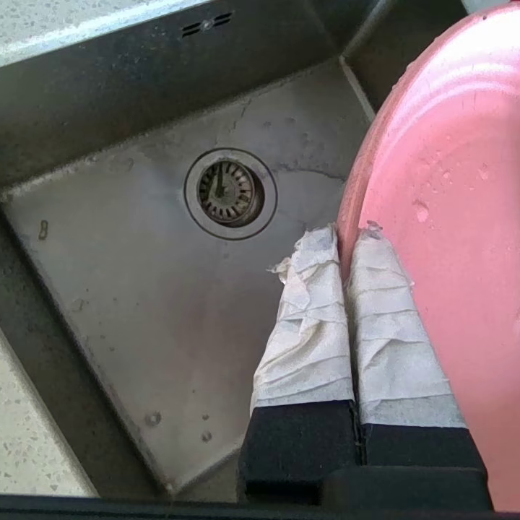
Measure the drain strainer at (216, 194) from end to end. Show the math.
Actual size ≈ 11.6 cm
Edges: (184, 194), (275, 194)
Size in pixels = 275 - 184 = 91 px
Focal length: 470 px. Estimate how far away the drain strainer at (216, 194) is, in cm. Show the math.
Depth = focal length * actual size / size in pixels = 470 * 11.6 / 91 = 59.9 cm
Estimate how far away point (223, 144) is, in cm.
60.6
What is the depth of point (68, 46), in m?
0.360
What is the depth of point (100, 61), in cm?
39.8
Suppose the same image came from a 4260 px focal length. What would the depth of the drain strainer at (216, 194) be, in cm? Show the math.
Depth = focal length * actual size / size in pixels = 4260 * 11.6 / 91 = 543.0 cm
